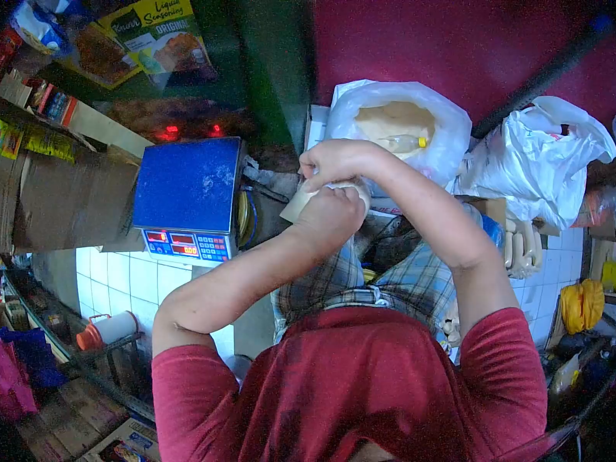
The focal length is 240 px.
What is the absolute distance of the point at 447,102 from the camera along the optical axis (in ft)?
1.472

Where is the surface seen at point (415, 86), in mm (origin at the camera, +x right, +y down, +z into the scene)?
(259, -342, 445)

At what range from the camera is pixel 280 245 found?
0.918 feet

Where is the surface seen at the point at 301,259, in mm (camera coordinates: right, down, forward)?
(-8, 34, 277)

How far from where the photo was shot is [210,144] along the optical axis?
508mm

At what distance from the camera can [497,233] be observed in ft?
1.743

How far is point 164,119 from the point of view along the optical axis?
0.533m

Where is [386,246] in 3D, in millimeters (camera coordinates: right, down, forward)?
(262, 53, 761)

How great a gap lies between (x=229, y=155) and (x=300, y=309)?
0.367m

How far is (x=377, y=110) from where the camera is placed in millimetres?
621

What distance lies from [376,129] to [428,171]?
251 millimetres

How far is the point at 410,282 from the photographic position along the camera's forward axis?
473mm

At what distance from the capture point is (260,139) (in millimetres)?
628

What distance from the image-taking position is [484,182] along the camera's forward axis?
0.617 metres
